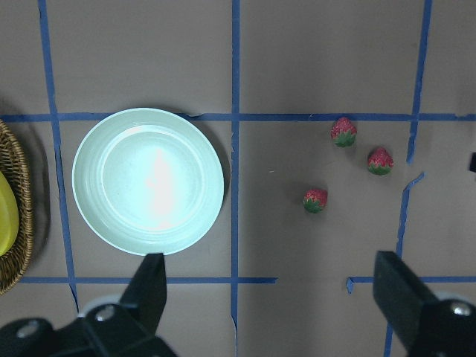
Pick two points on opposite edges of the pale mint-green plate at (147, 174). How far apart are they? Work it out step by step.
Physical size ≈ 19.4 cm
Edges: (72, 181), (222, 181)
Apparent size = 222 − 72 = 150 px
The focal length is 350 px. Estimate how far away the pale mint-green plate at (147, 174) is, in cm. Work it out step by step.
Depth = focal length × physical size ÷ apparent size = 350 × 19.4 ÷ 150 = 45.3 cm
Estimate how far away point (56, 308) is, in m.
0.514
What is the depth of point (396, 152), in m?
0.467
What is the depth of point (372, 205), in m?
0.483
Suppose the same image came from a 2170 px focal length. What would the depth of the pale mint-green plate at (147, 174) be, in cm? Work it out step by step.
Depth = focal length × physical size ÷ apparent size = 2170 × 19.4 ÷ 150 = 280.7 cm
